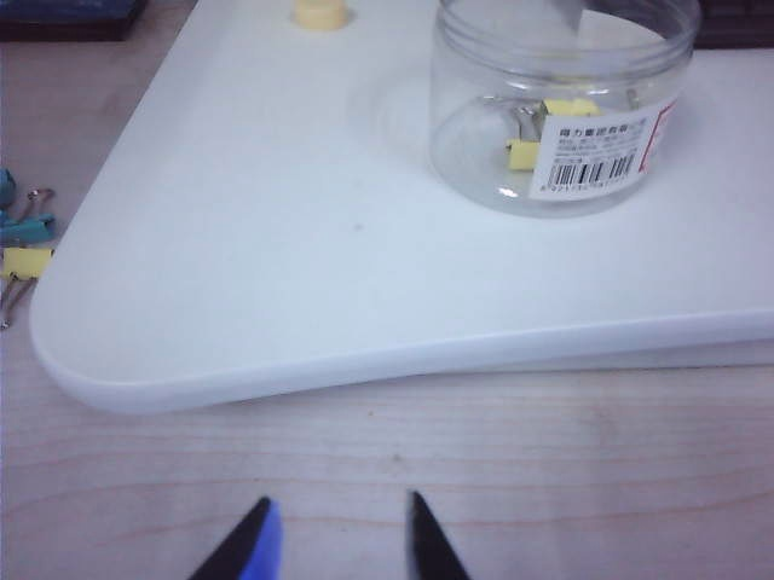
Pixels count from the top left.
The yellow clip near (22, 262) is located 26.7cm from the end effector's fingertips.
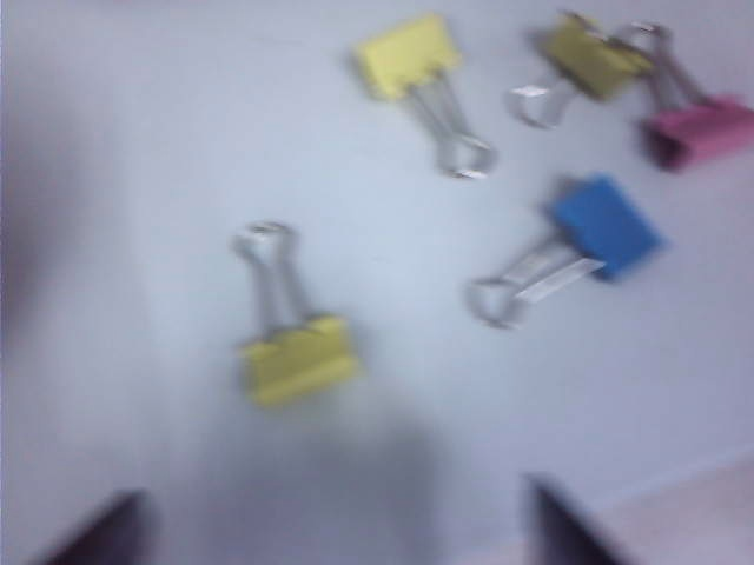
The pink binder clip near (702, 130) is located 12.8cm from the end effector's fingertips.
